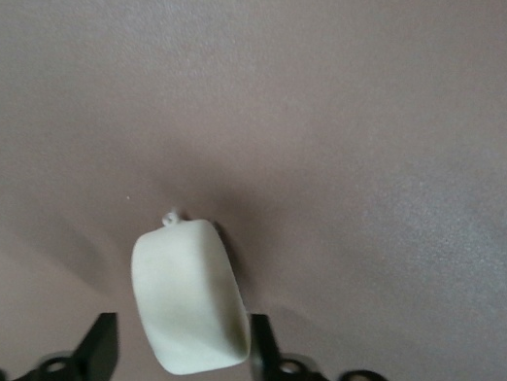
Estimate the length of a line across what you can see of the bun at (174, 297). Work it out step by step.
Actual size ≈ 4.0 cm
Opposite edges: (138, 310), (234, 277)
Apparent size = √((234 − 138)² + (310 − 277)²) = 102 px
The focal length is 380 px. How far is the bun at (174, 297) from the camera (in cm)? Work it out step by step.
Distance = focal length × actual size ÷ apparent size = 380 × 4.0 ÷ 102 = 14.9 cm
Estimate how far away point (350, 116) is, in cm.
15.0
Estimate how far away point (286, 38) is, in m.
0.147
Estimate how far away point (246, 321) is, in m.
0.157
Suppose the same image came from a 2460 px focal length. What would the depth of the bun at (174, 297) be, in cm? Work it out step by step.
Distance = focal length × actual size ÷ apparent size = 2460 × 4.0 ÷ 102 = 96.5 cm
